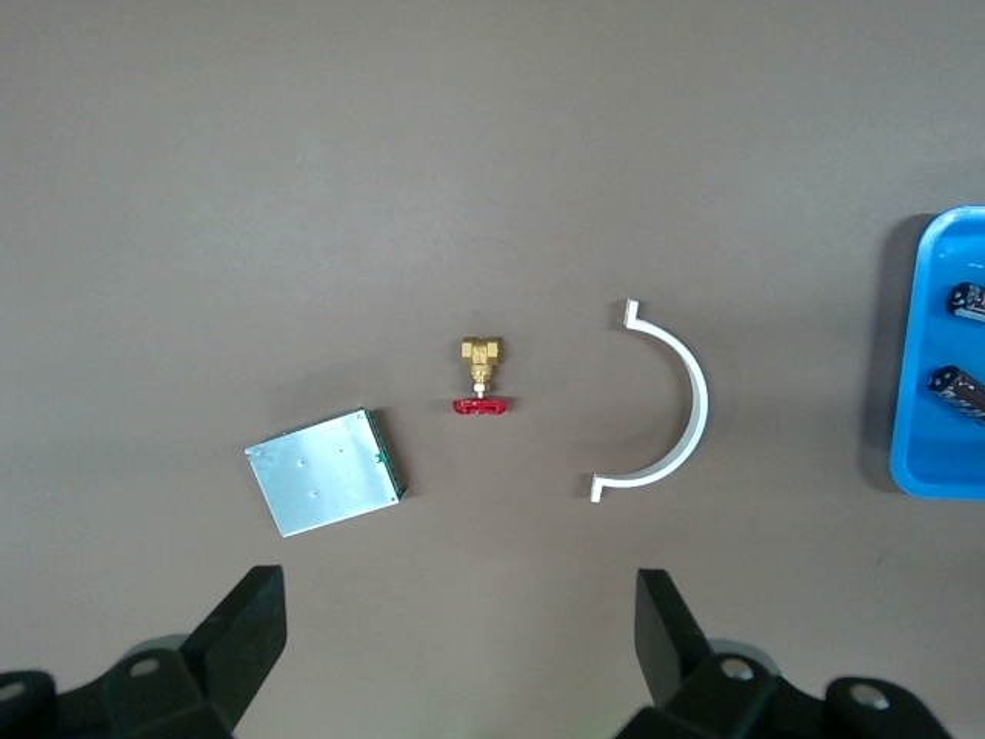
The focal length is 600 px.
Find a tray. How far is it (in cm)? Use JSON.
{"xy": [939, 445], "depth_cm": 56.9}
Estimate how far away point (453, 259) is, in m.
0.57
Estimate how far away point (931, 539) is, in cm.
58.9
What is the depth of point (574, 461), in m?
0.60
